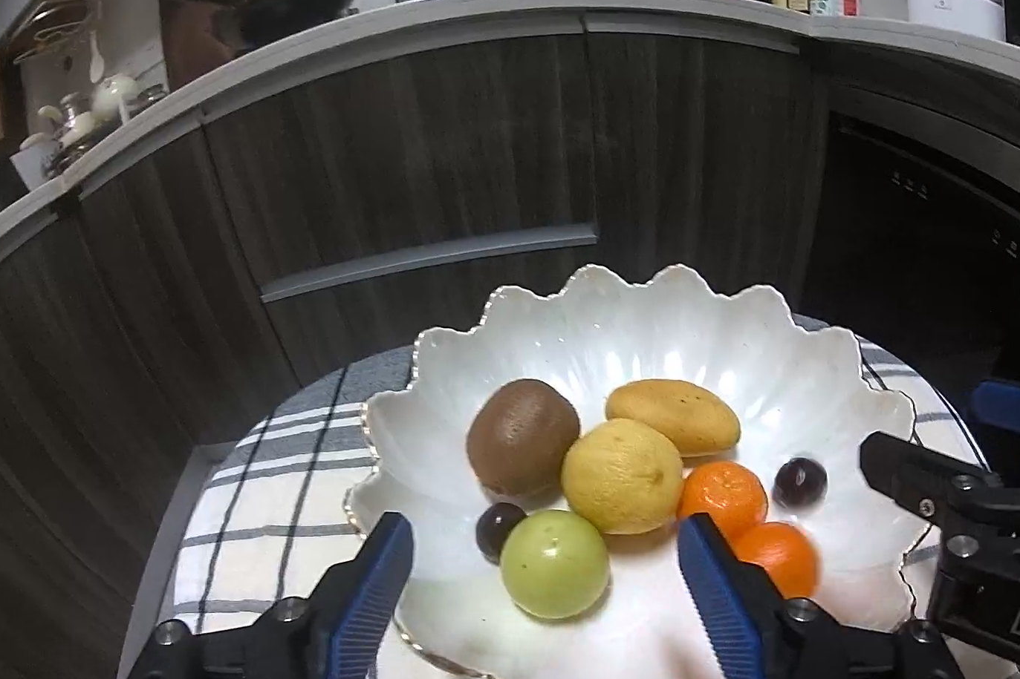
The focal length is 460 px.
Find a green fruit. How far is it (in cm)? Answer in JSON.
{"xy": [552, 558], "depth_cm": 17.8}
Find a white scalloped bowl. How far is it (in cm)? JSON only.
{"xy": [618, 675], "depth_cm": 16.7}
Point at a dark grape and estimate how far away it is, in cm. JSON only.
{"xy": [495, 525], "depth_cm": 21.1}
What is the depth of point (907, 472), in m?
0.100
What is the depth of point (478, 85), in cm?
52.3
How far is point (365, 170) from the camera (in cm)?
58.1
